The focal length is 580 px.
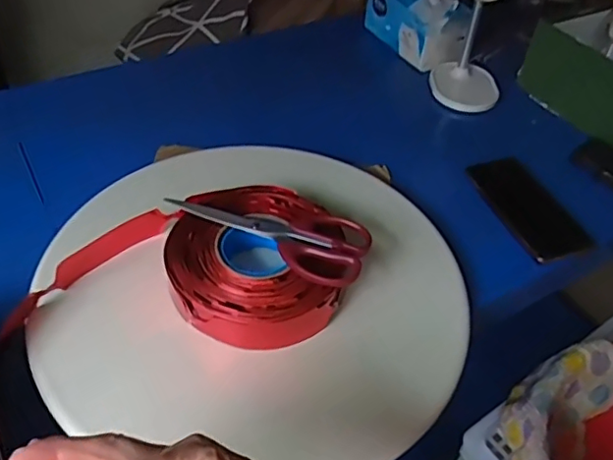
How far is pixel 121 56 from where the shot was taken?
1.538m

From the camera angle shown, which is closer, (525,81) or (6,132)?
(6,132)

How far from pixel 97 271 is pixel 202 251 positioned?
103 millimetres

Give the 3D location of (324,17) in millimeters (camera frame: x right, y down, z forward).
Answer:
(38, -452, 1225)

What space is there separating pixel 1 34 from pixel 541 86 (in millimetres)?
1246

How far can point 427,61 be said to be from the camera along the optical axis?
0.909 metres

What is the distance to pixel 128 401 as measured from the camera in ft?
1.541

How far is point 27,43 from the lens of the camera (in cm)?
145.1

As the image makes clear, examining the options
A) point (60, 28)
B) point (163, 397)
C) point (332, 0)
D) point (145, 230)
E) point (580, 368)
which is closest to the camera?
point (163, 397)

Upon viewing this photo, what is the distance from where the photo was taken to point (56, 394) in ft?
1.530

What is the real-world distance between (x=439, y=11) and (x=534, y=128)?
23.3cm

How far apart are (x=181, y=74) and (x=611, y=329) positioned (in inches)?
40.14

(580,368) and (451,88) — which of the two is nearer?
(580,368)

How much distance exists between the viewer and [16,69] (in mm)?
1458

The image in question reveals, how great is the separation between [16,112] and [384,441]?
0.983m

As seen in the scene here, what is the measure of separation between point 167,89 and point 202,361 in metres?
0.913

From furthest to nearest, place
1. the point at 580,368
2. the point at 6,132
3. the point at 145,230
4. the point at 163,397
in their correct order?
the point at 6,132
the point at 580,368
the point at 145,230
the point at 163,397

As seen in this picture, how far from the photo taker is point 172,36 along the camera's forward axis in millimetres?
1428

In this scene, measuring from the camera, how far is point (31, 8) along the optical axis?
1.424 meters

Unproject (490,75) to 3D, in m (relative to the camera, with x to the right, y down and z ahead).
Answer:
(0.289, -0.242, 0.903)

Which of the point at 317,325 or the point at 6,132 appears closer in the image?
the point at 317,325

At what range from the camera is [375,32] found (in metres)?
0.985

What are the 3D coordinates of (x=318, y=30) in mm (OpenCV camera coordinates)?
(25, -415, 1203)
